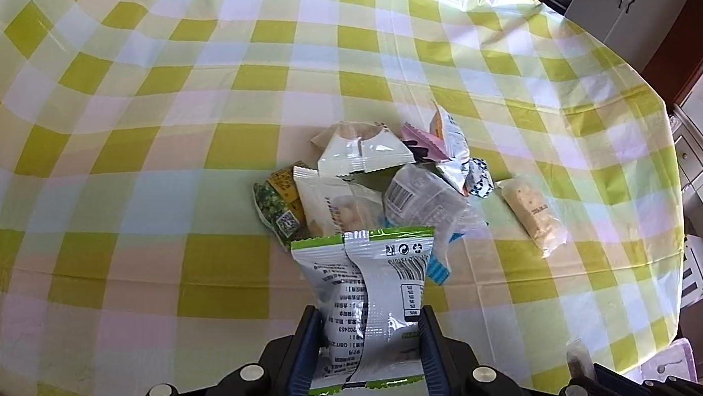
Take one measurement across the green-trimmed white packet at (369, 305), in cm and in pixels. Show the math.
Real size: about 5.8 cm
Opposite edges: (360, 231), (378, 379)
Apparent size = sqrt((378 - 360)^2 + (379 - 231)^2) = 149 px
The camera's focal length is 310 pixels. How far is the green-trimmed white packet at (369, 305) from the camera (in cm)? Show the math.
Depth = focal length * real size / apparent size = 310 * 5.8 / 149 = 12.1 cm
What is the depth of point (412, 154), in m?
0.210
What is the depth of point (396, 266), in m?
0.118
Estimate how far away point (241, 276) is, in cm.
17.8
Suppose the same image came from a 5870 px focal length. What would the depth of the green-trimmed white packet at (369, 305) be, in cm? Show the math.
Depth = focal length * real size / apparent size = 5870 * 5.8 / 149 = 228.5 cm
